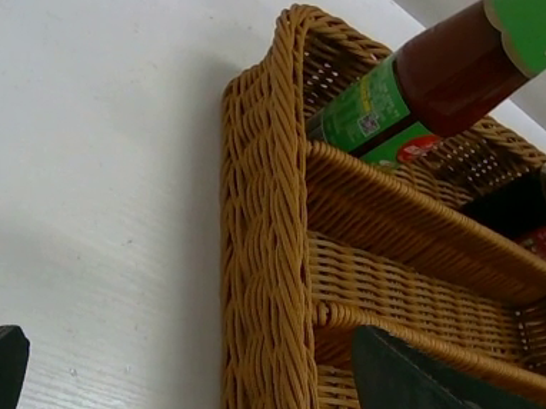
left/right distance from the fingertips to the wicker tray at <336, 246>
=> 8.4 cm to the right
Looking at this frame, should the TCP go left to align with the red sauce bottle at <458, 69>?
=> Nope
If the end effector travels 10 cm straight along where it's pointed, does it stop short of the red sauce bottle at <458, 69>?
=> Yep
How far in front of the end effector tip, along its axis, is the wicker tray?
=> Roughly 14.2 cm
